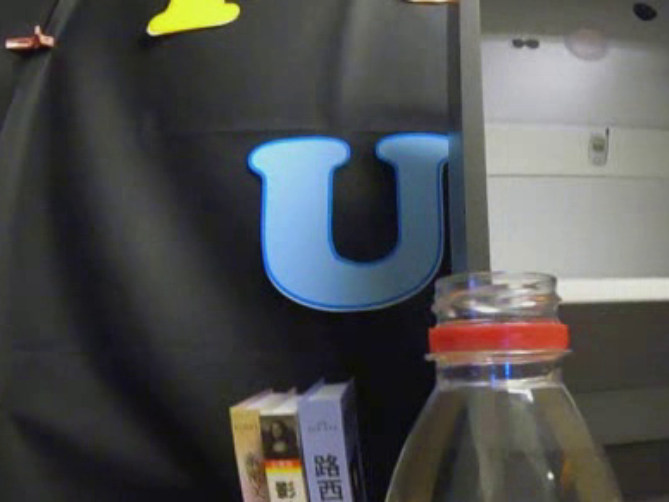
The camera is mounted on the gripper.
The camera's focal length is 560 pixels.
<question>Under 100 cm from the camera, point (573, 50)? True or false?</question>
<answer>True</answer>
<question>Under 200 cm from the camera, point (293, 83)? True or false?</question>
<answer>True</answer>
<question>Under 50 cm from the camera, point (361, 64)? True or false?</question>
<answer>False</answer>
